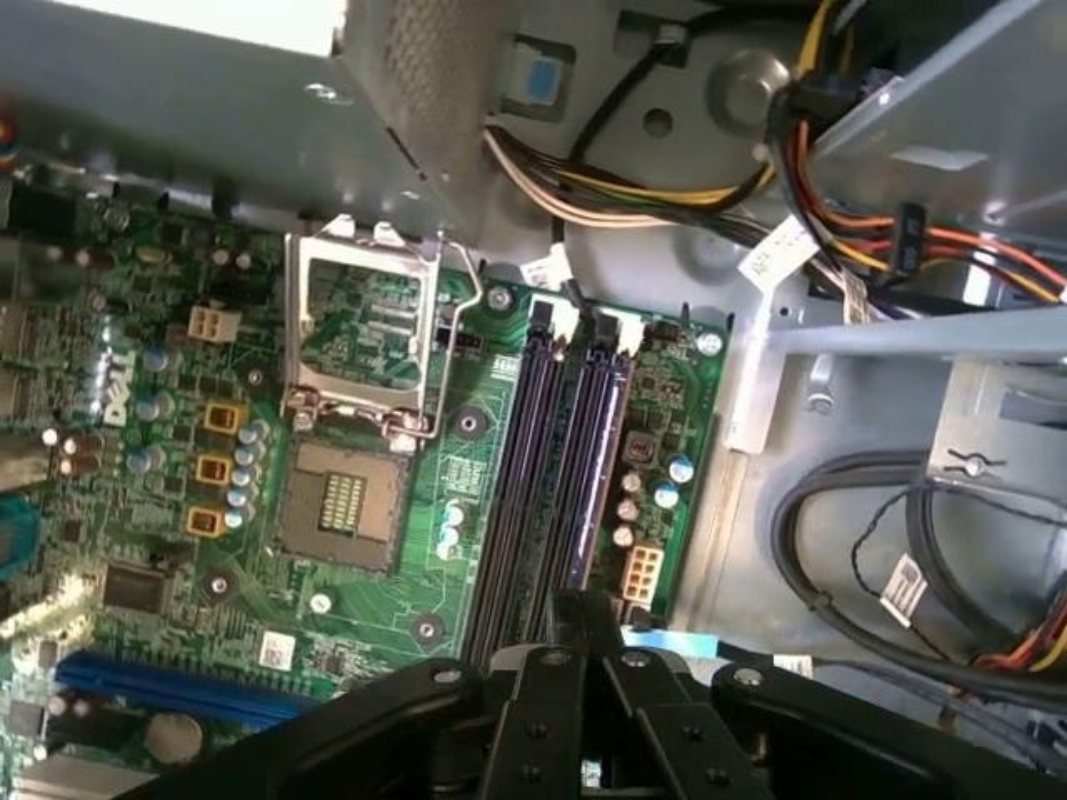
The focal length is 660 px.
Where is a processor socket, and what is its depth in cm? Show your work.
Location: (342, 500)
Opposite edges: (285, 494), (402, 516)
Size in pixels = √((402 - 285)² + (516 - 494)²) = 119 px
Actual size ≈ 4.1 cm
Distance = focal length × actual size / size in pixels = 660 × 4.1 / 119 = 22.7 cm
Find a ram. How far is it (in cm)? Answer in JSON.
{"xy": [594, 469], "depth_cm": 21.2}
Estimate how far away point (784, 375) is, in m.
0.237
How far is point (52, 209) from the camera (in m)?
0.211
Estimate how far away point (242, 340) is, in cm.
22.4
